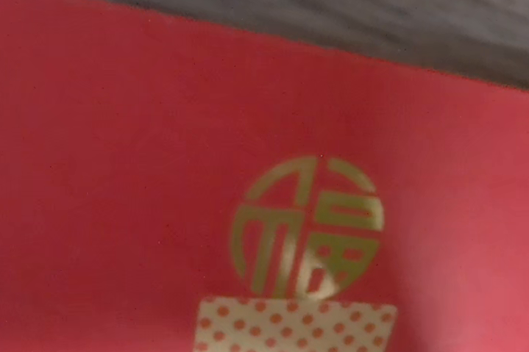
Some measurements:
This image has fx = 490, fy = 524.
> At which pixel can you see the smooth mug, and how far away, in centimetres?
Not in frame
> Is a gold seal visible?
Yes
